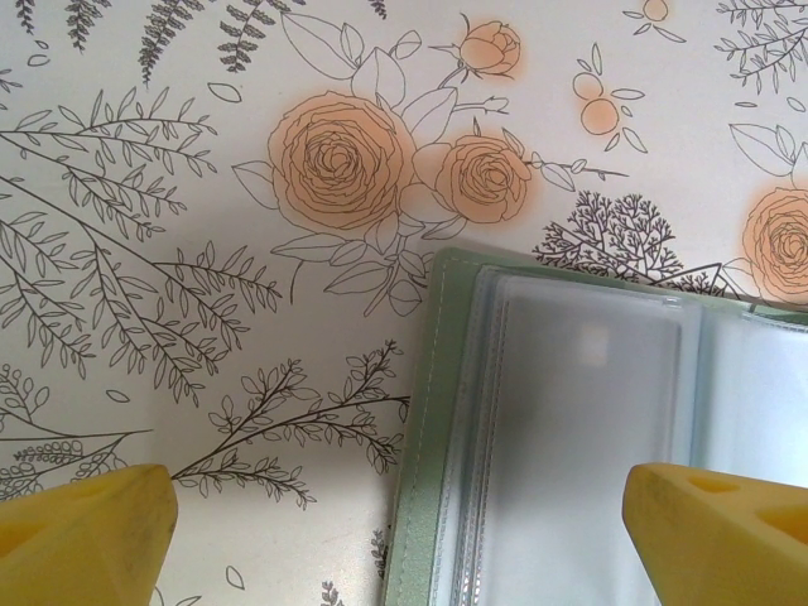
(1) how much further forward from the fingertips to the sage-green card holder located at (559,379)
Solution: Close to 4.9 centimetres.
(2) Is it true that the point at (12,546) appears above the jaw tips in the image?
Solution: No.
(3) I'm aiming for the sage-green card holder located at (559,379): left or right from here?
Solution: It's right for the sage-green card holder located at (559,379).
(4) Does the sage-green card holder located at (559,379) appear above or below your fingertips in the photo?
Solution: The sage-green card holder located at (559,379) appears above the fingertips in the photo.
